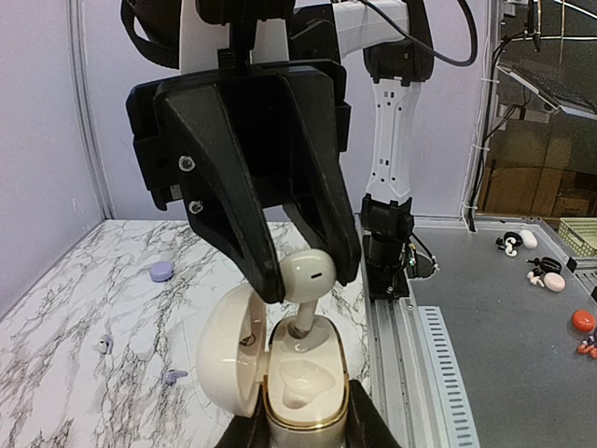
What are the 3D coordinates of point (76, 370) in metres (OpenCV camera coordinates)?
(-0.344, 0.210, 0.357)

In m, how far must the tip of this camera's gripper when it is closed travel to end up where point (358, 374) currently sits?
0.32

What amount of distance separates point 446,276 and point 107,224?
2.805 ft

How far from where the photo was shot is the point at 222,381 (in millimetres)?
64

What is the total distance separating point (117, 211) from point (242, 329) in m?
0.95

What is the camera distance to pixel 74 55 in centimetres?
59.7

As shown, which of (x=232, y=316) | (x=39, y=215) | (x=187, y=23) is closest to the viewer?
(x=232, y=316)

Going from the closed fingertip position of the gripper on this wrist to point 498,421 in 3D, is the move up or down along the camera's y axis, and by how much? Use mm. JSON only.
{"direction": "down", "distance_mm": 185}

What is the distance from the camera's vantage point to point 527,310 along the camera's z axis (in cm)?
45.3

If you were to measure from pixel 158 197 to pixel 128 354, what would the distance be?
0.38 metres

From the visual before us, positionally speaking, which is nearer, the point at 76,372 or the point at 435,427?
the point at 435,427

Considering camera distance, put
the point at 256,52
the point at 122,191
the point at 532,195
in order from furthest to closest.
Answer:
the point at 532,195, the point at 122,191, the point at 256,52

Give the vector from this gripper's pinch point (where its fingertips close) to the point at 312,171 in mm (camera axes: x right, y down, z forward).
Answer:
(1, -72, 5)

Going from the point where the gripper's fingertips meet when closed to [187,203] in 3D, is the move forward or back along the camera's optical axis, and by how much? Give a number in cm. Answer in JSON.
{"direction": "forward", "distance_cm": 3.6}

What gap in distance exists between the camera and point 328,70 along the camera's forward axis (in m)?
0.14

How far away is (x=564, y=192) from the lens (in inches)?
91.98

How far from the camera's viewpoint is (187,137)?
3.69 inches

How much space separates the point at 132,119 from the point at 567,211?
359.3cm

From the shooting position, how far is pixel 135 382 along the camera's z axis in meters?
0.35

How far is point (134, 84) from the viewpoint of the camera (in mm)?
660

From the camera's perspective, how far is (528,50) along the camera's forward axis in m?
0.49

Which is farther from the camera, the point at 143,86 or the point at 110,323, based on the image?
the point at 110,323

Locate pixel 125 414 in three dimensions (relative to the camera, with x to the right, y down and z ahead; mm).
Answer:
(-227, 234, 309)

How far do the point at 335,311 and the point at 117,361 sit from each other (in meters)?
0.35

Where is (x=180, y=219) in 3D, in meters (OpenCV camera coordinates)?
(-0.340, -0.029, 0.821)

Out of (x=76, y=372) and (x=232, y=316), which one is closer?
(x=232, y=316)

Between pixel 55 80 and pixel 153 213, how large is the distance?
47.1 cm
